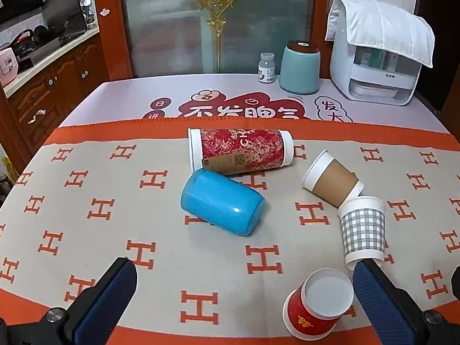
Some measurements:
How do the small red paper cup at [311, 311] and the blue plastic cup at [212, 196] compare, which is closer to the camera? the small red paper cup
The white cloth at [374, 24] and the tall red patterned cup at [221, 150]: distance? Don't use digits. five hundred twenty-one millimetres
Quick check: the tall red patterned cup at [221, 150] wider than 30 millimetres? yes
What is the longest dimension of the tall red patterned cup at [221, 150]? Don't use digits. one hundred seventy-two millimetres
